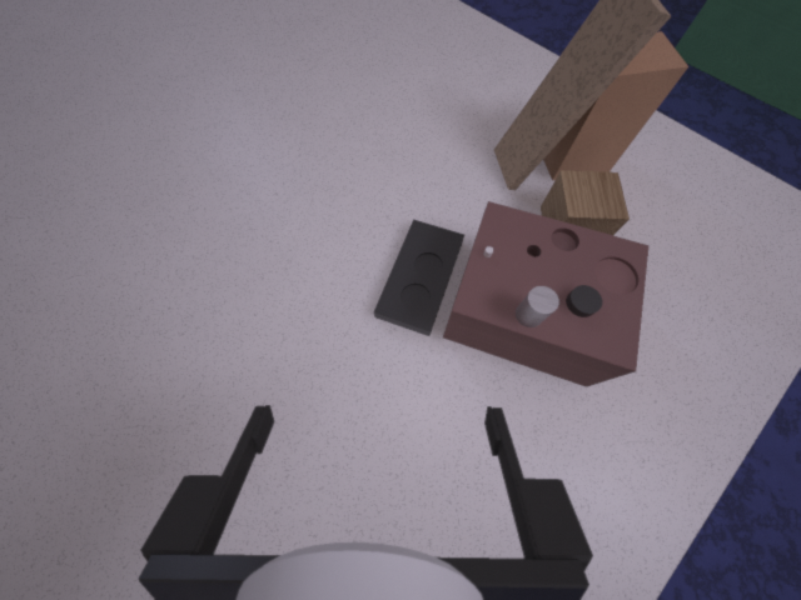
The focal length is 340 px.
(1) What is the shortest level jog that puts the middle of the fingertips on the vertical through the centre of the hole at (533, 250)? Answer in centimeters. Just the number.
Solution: 18.3
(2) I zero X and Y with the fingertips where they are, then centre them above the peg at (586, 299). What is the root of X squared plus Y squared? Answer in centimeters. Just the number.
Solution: 17.5
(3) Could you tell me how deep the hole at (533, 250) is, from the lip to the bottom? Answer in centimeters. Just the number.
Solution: 1.5
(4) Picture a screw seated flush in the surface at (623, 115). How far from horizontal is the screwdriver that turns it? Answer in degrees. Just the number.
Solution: 0
